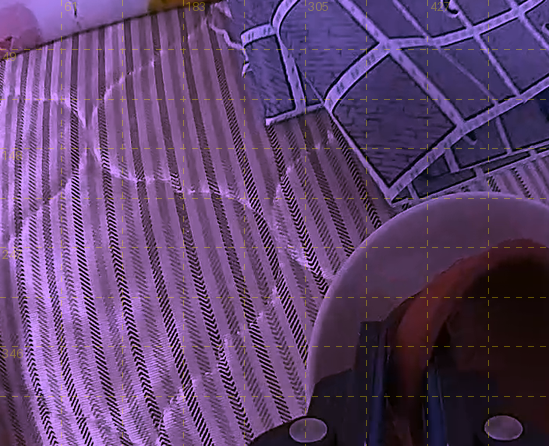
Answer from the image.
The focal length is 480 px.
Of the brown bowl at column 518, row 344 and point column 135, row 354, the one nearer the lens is the brown bowl at column 518, row 344.
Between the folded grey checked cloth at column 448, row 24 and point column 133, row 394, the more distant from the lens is the folded grey checked cloth at column 448, row 24.
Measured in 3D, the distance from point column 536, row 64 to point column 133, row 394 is 24 centimeters.
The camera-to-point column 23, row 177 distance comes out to 21 centimeters.
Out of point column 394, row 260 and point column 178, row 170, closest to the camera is point column 394, row 260.
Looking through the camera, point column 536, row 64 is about 21 centimeters away.
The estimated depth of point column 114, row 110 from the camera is 22 centimeters.
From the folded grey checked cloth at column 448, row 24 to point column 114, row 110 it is 17 centimeters.
